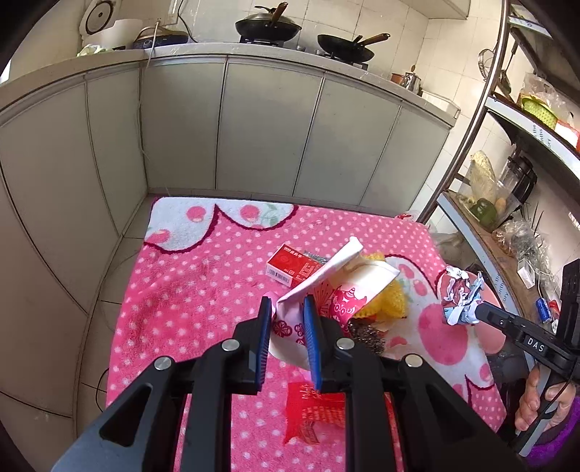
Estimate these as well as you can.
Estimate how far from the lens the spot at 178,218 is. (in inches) 11.5 inches.
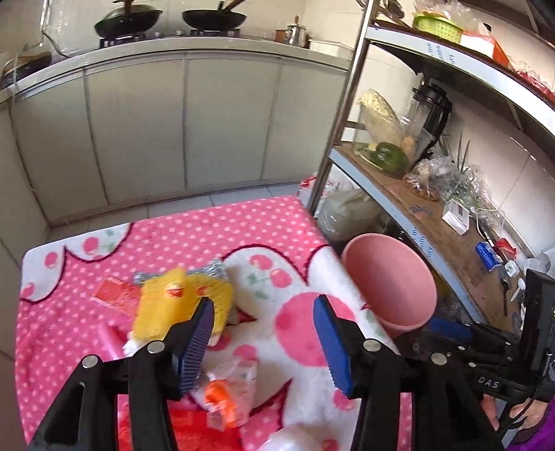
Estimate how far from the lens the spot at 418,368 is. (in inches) 2.5 inches.
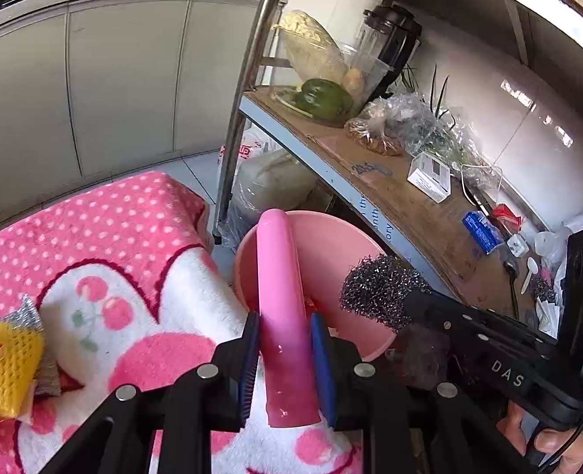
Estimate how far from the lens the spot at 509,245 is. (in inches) 16.7 inches.
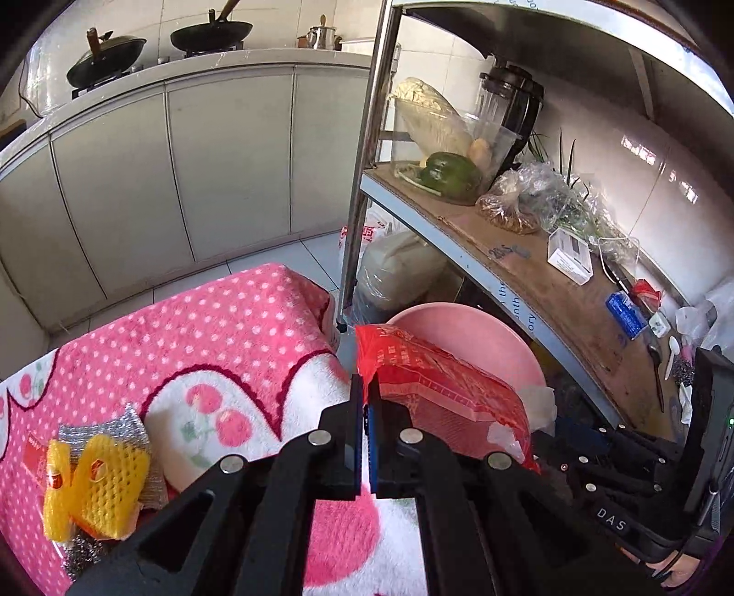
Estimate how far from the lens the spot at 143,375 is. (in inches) 7.8 inches.
